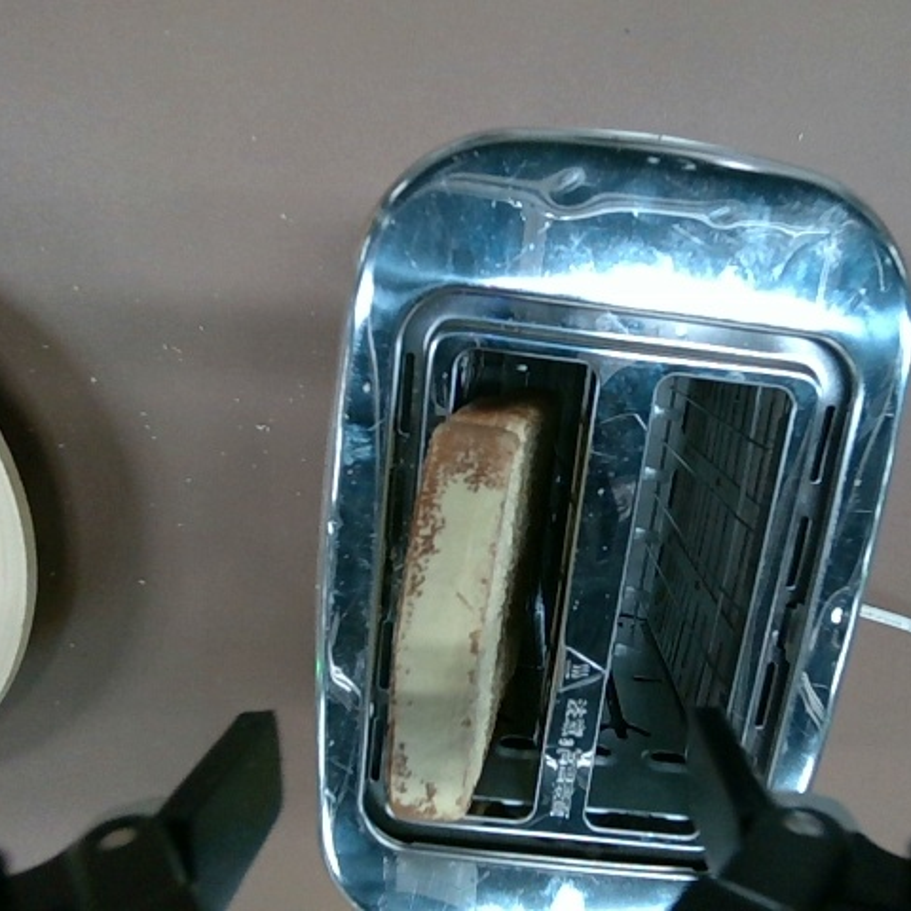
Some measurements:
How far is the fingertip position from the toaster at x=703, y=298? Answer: Distance is 115 millimetres.
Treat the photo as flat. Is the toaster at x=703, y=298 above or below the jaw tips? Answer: In the photo, the toaster at x=703, y=298 is above the jaw tips.
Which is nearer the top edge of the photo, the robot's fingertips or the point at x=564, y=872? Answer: The robot's fingertips are closer to the top edge than the point at x=564, y=872.
